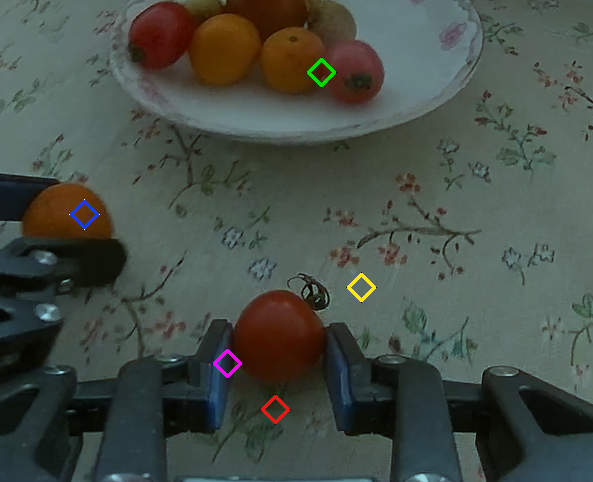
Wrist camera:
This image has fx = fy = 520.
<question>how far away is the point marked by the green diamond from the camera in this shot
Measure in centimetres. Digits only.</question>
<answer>22.6</answer>
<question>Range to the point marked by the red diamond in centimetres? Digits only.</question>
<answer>16.3</answer>
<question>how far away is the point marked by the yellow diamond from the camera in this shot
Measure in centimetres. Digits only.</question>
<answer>18.7</answer>
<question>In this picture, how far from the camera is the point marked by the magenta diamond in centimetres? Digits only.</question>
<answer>12.4</answer>
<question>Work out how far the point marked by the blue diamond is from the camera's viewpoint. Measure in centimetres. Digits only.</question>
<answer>17.5</answer>
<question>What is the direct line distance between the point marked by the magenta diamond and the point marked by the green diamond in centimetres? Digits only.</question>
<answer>15.0</answer>
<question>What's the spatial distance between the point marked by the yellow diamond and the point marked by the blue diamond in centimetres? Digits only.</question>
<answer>10.4</answer>
